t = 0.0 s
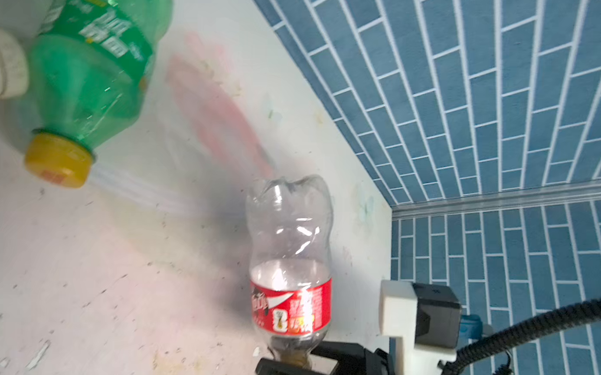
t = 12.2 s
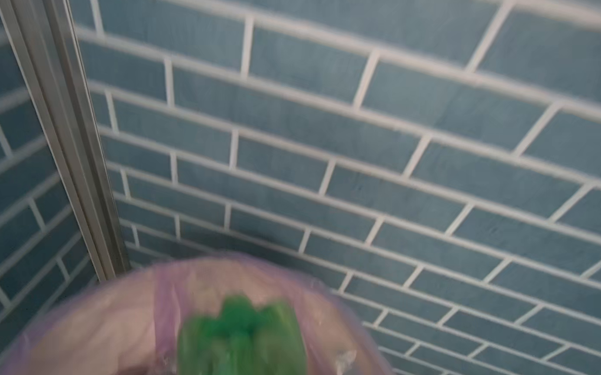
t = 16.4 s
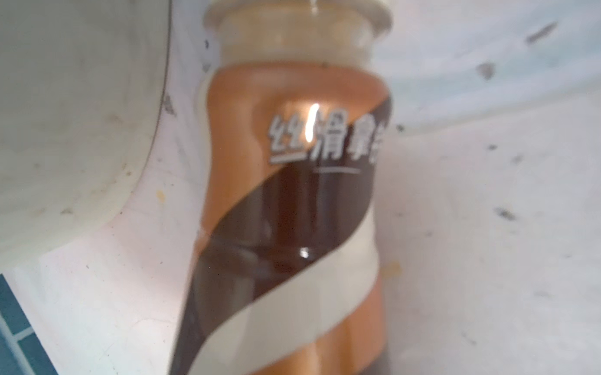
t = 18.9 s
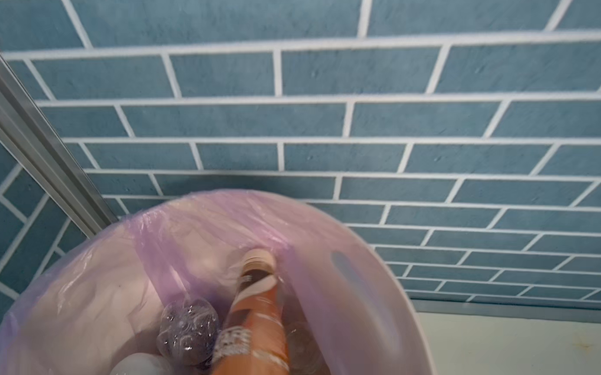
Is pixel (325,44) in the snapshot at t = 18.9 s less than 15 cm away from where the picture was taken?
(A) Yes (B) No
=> (B)
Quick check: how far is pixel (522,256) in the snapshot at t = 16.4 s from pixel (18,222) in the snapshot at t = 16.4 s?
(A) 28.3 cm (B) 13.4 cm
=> (B)
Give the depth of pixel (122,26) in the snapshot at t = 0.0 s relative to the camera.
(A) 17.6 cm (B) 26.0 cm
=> (A)
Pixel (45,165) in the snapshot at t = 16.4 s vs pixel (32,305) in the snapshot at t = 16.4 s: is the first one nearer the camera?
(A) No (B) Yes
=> (B)
